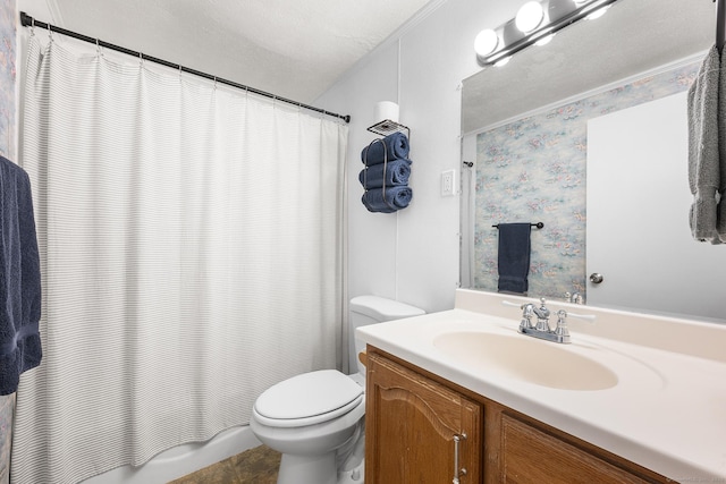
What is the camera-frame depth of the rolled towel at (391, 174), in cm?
147.3
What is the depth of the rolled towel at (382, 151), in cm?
146.8
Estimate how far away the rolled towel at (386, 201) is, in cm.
148.2
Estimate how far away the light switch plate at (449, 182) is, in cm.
133.6
